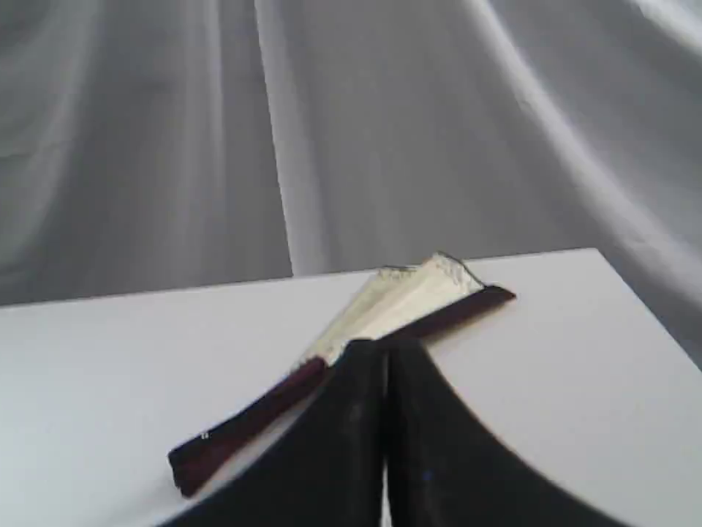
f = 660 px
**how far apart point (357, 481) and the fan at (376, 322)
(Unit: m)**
My estimate is 0.50 m.

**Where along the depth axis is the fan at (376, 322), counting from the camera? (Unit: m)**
Estimated at 0.57 m.

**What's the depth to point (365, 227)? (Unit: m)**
Point (365, 227) sits about 1.42 m away.

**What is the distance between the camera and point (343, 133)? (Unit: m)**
It's roughly 1.35 m from the lens.

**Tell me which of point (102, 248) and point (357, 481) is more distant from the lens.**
Farther: point (102, 248)

